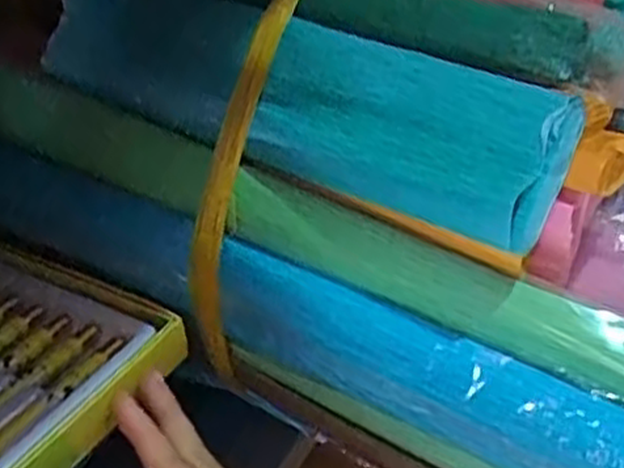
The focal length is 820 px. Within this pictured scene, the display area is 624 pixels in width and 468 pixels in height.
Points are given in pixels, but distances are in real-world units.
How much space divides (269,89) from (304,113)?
2.1 centimetres

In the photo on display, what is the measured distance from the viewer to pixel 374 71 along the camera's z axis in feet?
1.052

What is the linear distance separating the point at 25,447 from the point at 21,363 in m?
0.056

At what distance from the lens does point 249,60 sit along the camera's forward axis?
1.145ft

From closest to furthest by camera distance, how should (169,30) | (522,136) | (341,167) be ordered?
(522,136), (341,167), (169,30)

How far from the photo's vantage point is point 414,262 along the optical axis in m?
0.324

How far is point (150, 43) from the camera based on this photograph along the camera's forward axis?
379 mm

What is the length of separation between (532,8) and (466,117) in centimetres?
4.9

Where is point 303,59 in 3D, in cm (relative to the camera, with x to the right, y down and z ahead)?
(-0.4, -7.2, 33.7)

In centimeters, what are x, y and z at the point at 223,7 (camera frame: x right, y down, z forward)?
(-3.9, -10.1, 36.5)

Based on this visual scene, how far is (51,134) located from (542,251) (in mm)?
232

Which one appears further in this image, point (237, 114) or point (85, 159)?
point (85, 159)

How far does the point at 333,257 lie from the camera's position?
0.333 m

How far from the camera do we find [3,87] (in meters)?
0.398

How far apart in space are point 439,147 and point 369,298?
6.7cm

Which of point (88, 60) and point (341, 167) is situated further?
point (88, 60)

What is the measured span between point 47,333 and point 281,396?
0.114 m

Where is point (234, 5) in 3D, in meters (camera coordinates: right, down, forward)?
(-0.034, -0.101, 0.361)

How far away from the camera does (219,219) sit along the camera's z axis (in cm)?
35.1

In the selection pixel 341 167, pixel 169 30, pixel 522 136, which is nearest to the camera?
pixel 522 136

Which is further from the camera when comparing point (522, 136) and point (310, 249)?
point (310, 249)

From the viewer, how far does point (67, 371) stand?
1.196 ft

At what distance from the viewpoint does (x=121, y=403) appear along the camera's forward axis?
34.0 centimetres
